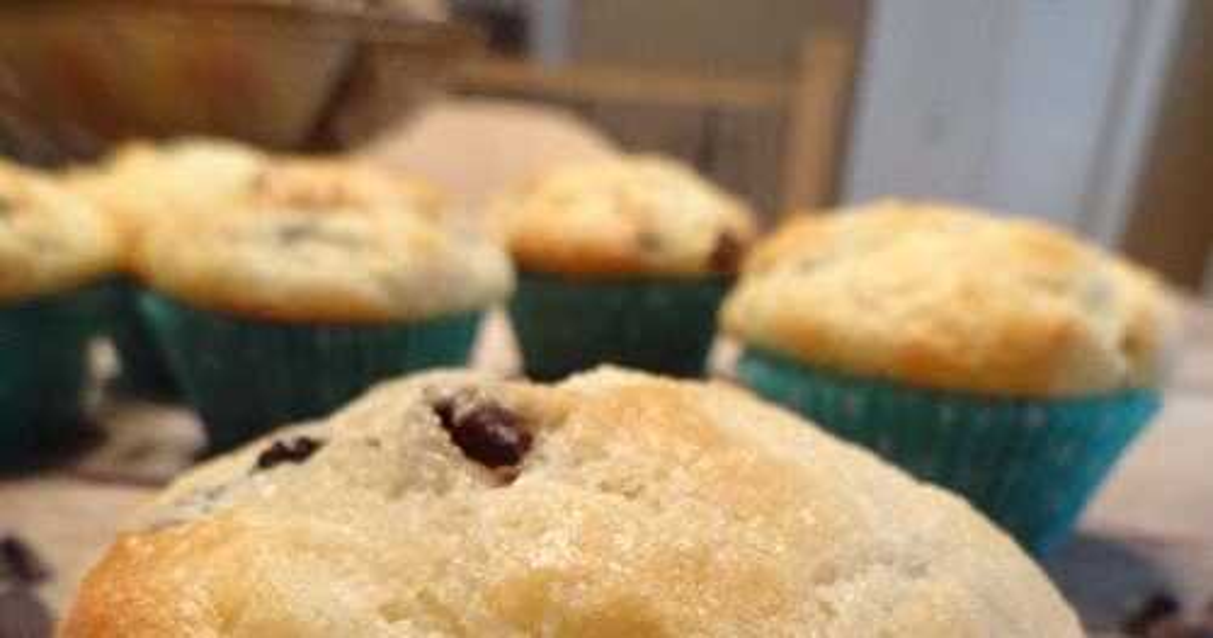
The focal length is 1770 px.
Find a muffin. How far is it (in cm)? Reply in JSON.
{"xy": [957, 348], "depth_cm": 25.3}
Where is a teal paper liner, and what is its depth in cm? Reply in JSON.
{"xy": [971, 437], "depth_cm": 25.9}
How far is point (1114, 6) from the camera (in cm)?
34.7
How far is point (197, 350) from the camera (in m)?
0.281
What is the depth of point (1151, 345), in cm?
26.5
